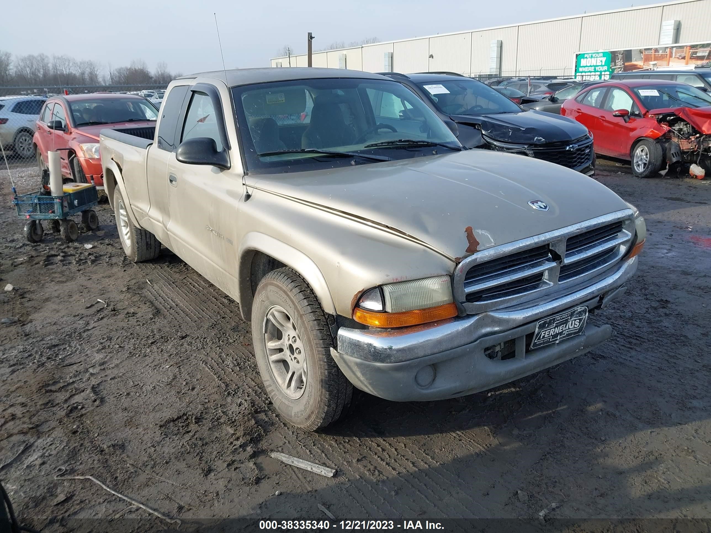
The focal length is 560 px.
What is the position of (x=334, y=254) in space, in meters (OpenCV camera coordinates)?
(-0.10, -0.06, 2.57)

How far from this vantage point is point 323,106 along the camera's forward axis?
3.87 metres

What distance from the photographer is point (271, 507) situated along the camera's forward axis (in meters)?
2.59

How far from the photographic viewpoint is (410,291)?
242cm

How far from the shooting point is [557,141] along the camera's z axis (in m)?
7.29

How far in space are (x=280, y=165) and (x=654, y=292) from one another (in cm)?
342

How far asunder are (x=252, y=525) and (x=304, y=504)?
25cm

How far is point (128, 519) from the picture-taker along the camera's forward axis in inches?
99.6

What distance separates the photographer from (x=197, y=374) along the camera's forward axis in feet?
12.5

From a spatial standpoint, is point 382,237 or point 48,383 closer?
point 382,237

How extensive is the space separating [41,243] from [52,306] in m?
2.59

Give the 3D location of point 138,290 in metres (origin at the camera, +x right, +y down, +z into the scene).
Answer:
(-2.11, 0.23, 5.46)

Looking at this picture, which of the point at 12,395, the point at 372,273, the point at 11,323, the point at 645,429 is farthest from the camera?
the point at 11,323

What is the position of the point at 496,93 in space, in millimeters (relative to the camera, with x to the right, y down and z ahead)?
(2236, -2744, 8945)

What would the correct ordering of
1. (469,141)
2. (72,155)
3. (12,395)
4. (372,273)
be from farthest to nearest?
1. (72,155)
2. (469,141)
3. (12,395)
4. (372,273)

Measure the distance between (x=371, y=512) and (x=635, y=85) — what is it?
10356 millimetres

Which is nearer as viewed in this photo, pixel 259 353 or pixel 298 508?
pixel 298 508

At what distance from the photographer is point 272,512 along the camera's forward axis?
2.56m

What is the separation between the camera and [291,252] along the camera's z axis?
9.27 ft

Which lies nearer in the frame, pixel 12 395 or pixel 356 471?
pixel 356 471

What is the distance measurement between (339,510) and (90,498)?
119cm

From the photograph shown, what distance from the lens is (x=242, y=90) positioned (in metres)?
3.77

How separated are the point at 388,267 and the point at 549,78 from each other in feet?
91.7
